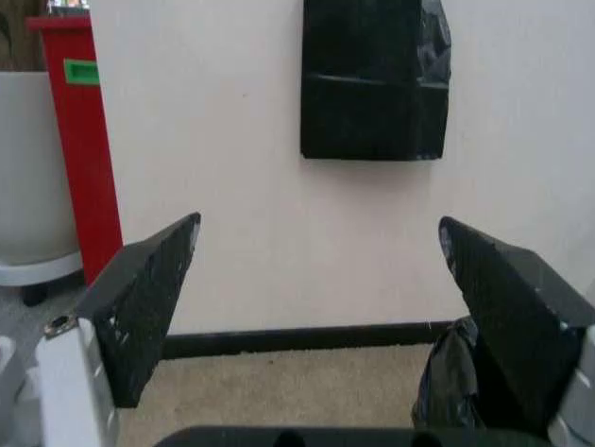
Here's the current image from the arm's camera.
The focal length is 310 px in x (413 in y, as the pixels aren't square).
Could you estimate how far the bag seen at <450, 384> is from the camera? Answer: ~38.8 cm
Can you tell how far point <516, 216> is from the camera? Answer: ~78.5 cm
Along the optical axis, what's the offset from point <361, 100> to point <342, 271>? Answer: ~16.4 cm
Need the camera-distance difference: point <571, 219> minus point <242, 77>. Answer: ~19.6 cm
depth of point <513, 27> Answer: ~64.0 cm
